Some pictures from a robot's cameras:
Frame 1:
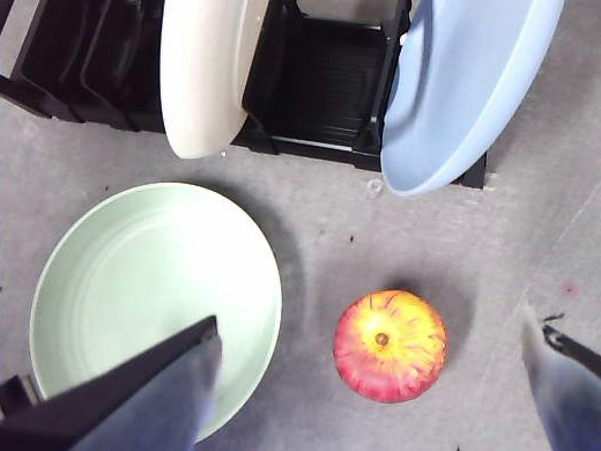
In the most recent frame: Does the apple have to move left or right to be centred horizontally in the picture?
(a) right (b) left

(b) left

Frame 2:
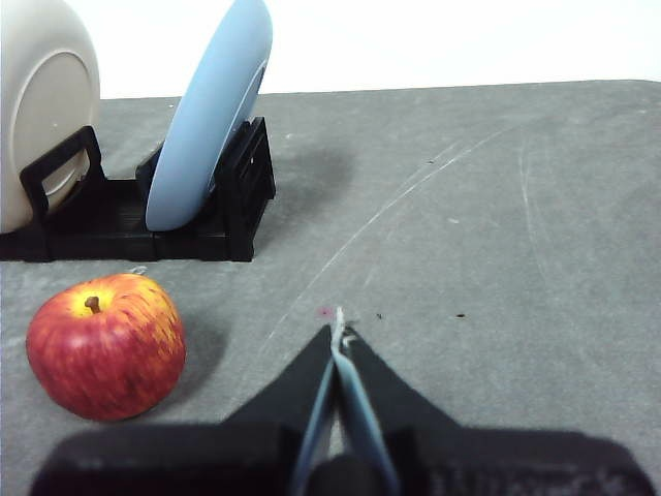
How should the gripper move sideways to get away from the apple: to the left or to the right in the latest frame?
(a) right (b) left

(a) right

